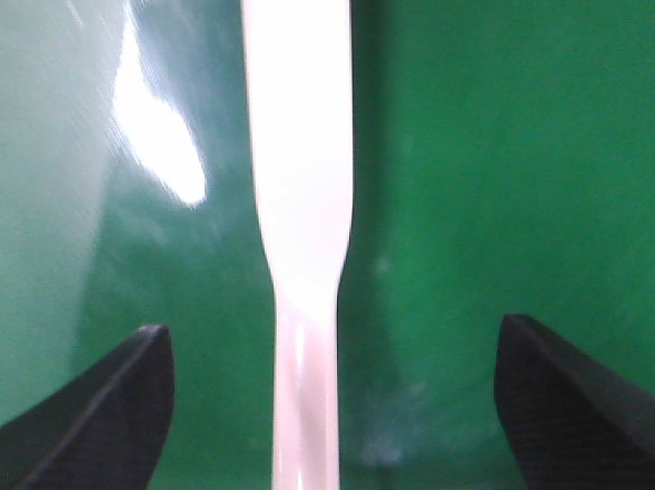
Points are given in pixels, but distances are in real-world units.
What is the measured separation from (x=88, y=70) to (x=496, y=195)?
20.2 cm

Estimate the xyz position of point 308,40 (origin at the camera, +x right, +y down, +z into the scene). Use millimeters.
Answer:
(-7, -77, 203)

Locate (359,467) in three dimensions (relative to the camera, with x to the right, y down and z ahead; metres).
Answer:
(0.016, 0.111, 0.281)

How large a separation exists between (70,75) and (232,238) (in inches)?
4.17

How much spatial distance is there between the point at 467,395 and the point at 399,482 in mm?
54

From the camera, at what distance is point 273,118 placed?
206mm

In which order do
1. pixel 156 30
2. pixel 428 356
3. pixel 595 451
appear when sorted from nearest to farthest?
pixel 595 451 < pixel 156 30 < pixel 428 356

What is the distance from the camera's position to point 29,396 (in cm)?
27.4

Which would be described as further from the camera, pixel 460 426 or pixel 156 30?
pixel 460 426

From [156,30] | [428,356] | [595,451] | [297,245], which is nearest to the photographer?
[595,451]

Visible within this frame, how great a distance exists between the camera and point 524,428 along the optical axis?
0.117m

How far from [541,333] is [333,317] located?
0.367ft

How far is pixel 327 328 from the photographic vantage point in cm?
21.4

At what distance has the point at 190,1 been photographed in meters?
0.250

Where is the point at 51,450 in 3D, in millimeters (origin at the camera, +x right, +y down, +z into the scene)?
(-39, 29, 80)

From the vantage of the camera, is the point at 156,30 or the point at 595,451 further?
the point at 156,30

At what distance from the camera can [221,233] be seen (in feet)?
0.866

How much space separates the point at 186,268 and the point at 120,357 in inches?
6.22

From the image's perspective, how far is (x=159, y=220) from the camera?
0.262 m

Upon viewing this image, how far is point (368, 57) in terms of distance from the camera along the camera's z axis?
0.846ft

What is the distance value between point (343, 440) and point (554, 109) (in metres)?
0.193

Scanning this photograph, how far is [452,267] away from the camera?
271 millimetres
